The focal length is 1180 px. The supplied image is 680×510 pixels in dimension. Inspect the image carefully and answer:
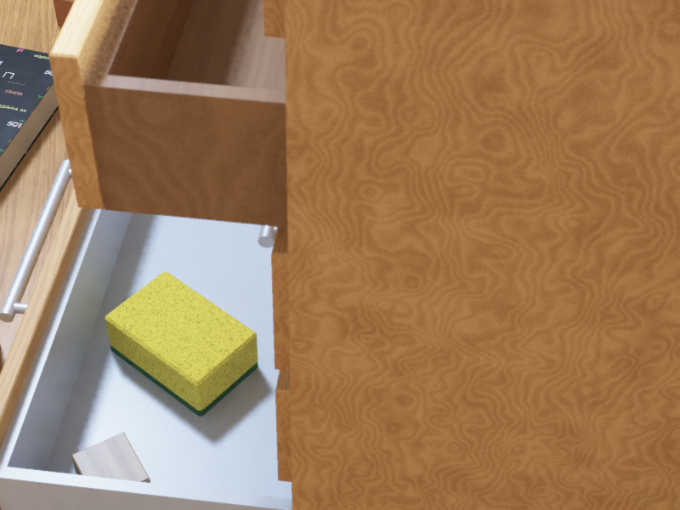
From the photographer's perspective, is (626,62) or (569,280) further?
(569,280)

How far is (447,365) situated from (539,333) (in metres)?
0.049

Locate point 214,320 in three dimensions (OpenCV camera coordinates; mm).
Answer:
(-91, 48, 861)

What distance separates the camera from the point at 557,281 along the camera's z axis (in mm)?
513

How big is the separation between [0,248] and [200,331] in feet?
0.760

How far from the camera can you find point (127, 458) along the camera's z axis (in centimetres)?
79.7

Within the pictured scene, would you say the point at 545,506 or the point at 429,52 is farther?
the point at 545,506

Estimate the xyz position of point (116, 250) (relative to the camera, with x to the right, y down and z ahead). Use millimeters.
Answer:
(-180, -4, 951)

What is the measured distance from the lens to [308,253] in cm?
51.9

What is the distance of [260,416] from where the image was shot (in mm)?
852

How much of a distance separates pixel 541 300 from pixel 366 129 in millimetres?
120

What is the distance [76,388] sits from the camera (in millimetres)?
865

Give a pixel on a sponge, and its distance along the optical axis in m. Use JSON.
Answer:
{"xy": [183, 342], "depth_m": 0.846}

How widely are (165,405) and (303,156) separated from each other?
16.63 inches

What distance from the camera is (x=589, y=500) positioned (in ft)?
2.072

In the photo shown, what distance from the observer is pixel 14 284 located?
2.856 feet

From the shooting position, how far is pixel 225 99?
0.492 meters

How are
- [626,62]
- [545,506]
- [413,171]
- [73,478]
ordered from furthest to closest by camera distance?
1. [73,478]
2. [545,506]
3. [413,171]
4. [626,62]
